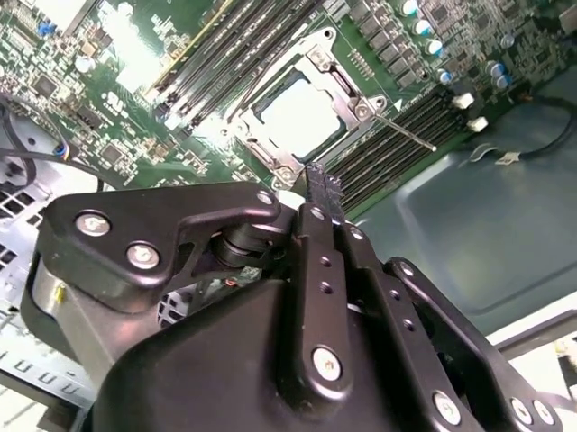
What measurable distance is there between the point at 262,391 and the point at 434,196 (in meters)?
0.216

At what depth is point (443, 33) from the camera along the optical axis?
21.9 centimetres

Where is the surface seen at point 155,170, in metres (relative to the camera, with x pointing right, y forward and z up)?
(-0.099, 0.269, 0.033)

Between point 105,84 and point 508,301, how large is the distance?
0.266m

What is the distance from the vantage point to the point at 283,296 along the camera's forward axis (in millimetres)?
83

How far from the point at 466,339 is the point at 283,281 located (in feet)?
0.168

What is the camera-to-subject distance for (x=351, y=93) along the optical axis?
9.28 inches

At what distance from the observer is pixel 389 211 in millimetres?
266

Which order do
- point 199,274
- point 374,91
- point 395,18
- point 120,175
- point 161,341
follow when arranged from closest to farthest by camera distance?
1. point 161,341
2. point 199,274
3. point 395,18
4. point 374,91
5. point 120,175

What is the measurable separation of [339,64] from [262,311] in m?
0.192

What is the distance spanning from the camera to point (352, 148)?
258 millimetres

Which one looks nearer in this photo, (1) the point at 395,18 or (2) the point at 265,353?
(2) the point at 265,353

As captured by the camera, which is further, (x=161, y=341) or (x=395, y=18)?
(x=395, y=18)

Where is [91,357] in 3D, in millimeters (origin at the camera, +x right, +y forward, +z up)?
(-36, 66, -27)

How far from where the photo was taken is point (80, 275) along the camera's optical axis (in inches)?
2.66

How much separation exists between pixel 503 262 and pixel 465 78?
127 millimetres

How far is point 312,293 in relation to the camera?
3.06 inches

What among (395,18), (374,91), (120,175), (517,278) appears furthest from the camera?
(120,175)

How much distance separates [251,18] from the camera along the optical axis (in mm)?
213

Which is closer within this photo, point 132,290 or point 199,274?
point 132,290

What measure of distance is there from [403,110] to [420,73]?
0.083 feet

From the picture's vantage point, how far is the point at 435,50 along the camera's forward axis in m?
0.217

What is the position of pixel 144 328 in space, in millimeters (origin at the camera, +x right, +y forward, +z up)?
(-28, 69, -22)
